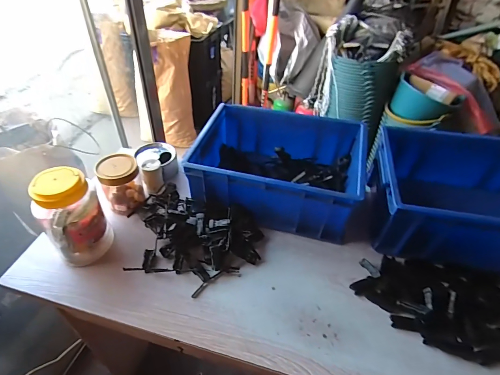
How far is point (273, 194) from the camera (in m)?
0.610
